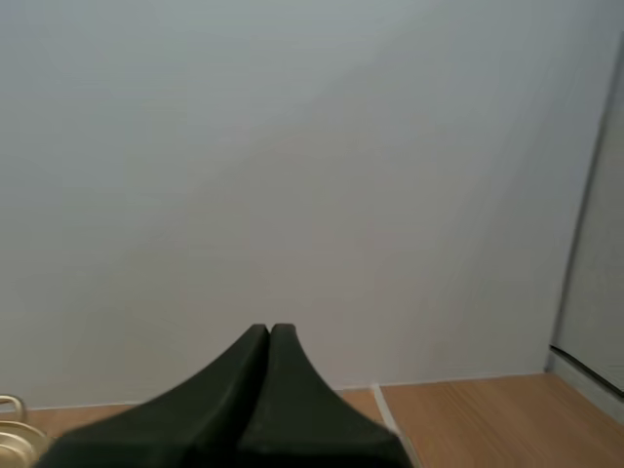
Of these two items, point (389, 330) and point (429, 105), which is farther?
point (389, 330)

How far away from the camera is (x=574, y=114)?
44.1 centimetres

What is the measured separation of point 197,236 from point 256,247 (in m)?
0.070

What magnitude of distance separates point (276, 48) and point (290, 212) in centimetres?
17.6

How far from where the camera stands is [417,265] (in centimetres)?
48.3

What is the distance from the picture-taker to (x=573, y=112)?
44.0 cm

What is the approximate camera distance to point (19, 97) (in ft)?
1.235

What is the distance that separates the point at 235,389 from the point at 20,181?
45.3 centimetres

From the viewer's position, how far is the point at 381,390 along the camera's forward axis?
1.657 ft

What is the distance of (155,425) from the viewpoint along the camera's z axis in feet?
0.181

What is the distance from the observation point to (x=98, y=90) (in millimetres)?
383

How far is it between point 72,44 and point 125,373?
1.259 ft

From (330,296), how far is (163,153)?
0.851 feet

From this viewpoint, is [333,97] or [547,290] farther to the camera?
[547,290]

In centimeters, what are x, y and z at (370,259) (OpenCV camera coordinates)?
(7.1, 2.7, 47.4)

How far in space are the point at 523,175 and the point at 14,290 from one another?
2.034 ft

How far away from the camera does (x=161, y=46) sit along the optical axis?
1.238 ft

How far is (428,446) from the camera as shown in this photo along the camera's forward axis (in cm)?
41.5

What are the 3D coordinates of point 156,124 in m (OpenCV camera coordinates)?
(-0.168, -0.121, 0.399)

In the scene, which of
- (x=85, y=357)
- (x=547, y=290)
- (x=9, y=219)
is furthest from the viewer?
(x=547, y=290)

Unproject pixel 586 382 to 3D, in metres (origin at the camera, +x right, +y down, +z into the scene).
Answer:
(0.355, 0.189, 0.488)

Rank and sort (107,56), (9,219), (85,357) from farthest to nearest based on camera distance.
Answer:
(85,357) > (9,219) > (107,56)
